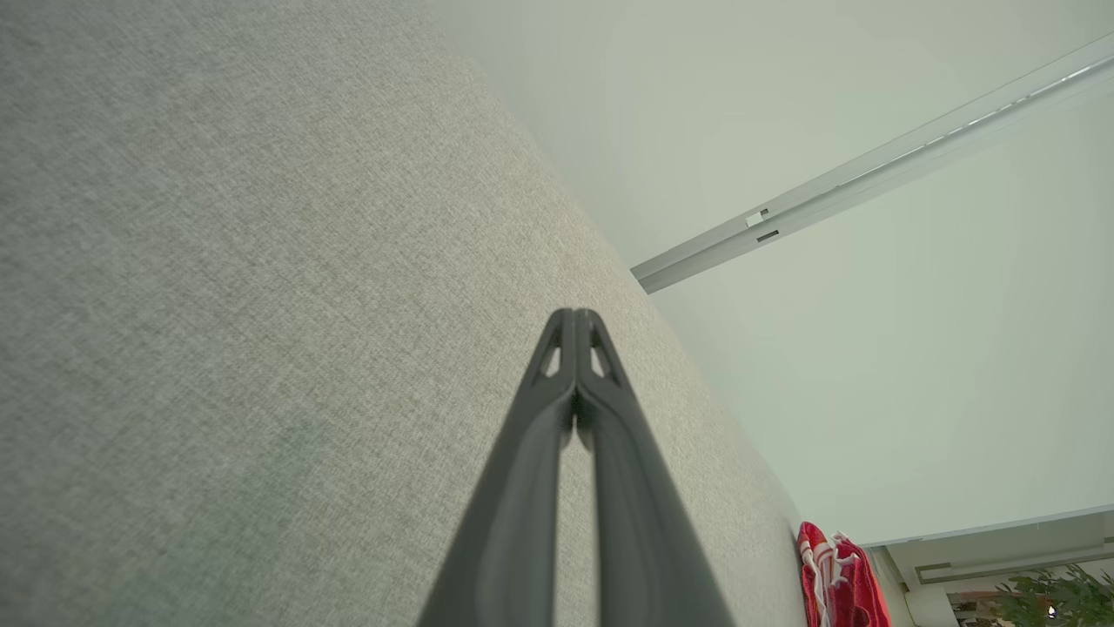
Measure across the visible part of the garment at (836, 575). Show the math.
Actual size ~ 7.5 cm
Edges: (802, 580), (872, 571)
Apparent size = sqrt((872 - 802)**2 + (580 - 571)**2) = 71 px
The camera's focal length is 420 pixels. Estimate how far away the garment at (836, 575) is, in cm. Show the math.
Distance = focal length * actual size / apparent size = 420 * 7.5 / 71 = 44.4 cm
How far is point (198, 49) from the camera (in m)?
0.158
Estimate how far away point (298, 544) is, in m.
0.126
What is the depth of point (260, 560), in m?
0.118
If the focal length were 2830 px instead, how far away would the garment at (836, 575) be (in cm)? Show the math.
Distance = focal length * actual size / apparent size = 2830 * 7.5 / 71 = 298.9 cm
